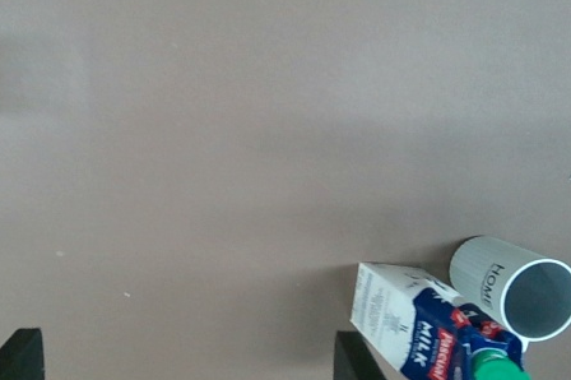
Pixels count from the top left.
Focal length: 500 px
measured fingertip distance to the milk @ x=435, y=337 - 32.2cm.
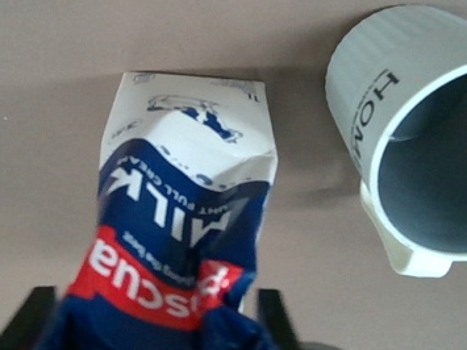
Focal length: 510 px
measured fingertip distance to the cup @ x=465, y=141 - 17.5cm.
